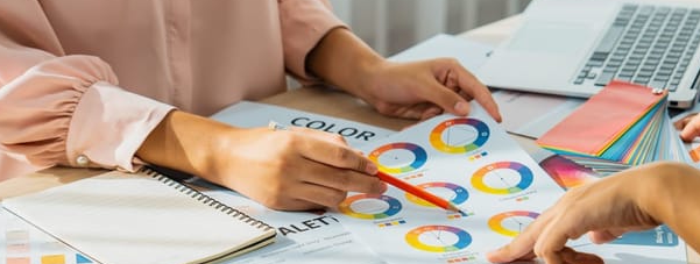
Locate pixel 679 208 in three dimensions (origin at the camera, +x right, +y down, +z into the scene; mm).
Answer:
(283, 66, 984)

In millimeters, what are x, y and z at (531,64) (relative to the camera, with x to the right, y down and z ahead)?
(244, -91, 1555)

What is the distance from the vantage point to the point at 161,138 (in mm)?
1264

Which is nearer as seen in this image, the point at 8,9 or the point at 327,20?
the point at 8,9

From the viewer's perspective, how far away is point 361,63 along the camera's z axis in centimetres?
151

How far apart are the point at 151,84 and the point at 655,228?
671 millimetres

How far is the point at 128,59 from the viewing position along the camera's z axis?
1.45 meters

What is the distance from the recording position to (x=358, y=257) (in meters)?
1.08

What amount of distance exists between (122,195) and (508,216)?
398mm

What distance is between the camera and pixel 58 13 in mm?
1372

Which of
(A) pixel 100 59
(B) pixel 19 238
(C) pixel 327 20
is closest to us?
(B) pixel 19 238

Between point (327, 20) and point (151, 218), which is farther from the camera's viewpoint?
point (327, 20)

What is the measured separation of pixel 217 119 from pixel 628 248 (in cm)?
57

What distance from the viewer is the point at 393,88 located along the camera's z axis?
145 centimetres

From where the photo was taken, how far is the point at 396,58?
1.62 m

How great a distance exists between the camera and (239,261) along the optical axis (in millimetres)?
1081

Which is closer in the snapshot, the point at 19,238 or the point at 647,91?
the point at 19,238

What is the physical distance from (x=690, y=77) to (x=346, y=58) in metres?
0.45

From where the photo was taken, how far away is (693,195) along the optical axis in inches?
38.6

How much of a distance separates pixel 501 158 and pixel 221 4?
1.52ft

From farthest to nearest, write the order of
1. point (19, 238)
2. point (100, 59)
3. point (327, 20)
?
point (327, 20)
point (100, 59)
point (19, 238)

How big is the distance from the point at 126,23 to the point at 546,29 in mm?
605

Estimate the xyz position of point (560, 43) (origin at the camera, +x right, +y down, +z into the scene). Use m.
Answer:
(0.29, -0.12, 1.61)
